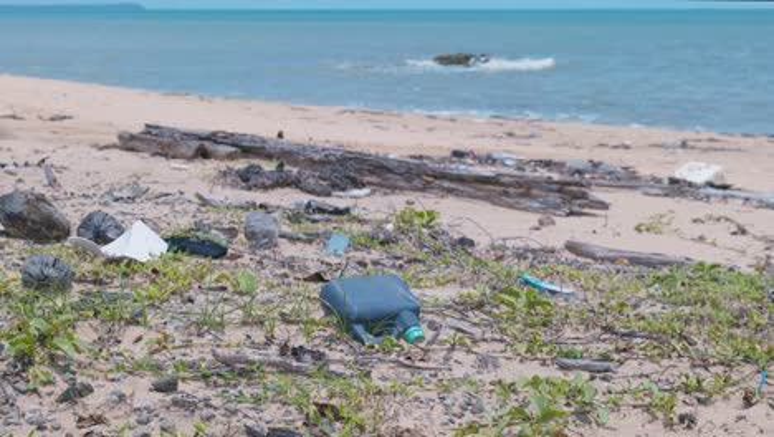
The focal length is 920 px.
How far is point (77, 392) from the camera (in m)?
3.09
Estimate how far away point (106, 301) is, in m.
3.85
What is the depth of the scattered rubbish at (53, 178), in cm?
716.2
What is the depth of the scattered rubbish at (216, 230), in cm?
551.2
